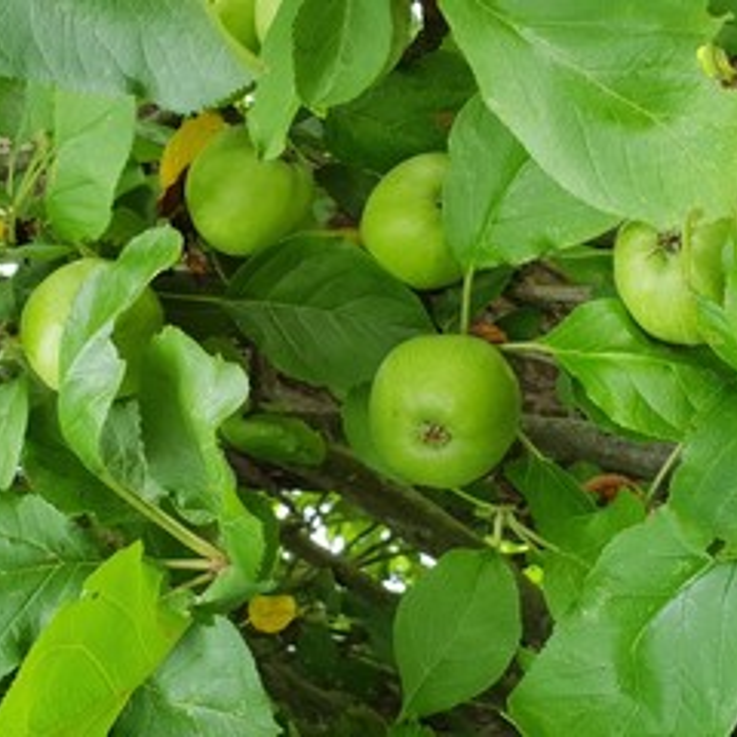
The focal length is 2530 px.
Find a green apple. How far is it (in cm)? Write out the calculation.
Pixel: (443, 409)
Opposite edges: (388, 468), (499, 351)
Apparent size = sqrt((499 - 388)^2 + (468 - 351)^2) = 161 px
True size ≈ 5.5 cm
Depth = focal length * true size / apparent size = 2530 * 5.5 / 161 = 86.4 cm
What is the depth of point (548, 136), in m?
0.69
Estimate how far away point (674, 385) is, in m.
0.79
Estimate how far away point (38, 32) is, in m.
0.71
